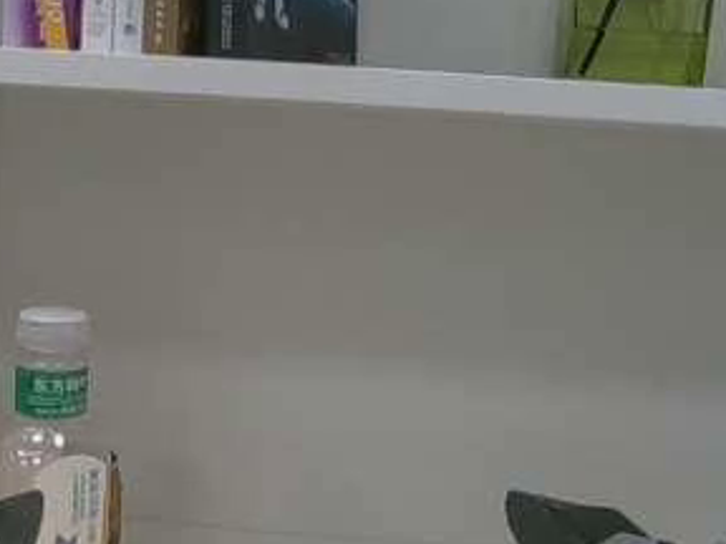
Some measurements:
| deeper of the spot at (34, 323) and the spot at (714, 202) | the spot at (714, 202) |
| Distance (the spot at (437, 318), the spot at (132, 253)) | 224 mm |
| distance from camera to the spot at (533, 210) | 717 mm |
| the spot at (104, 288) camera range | 710 mm |
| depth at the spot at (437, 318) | 725 mm |
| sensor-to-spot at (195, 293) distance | 714 mm |
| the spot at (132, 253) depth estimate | 707 mm |
